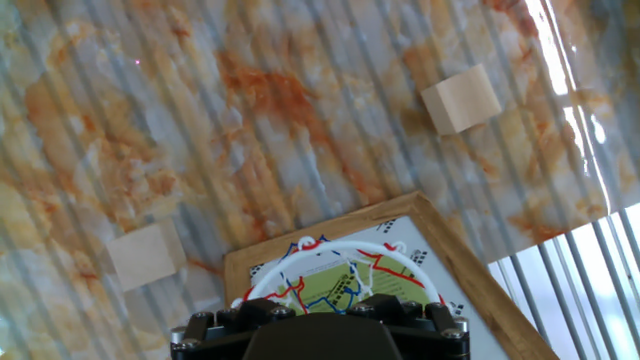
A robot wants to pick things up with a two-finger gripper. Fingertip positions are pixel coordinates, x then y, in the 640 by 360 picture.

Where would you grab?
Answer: [[130, 219], [171, 281]]

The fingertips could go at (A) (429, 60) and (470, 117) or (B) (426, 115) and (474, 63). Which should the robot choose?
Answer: B

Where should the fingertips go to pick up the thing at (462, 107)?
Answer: [[443, 68], [472, 134]]

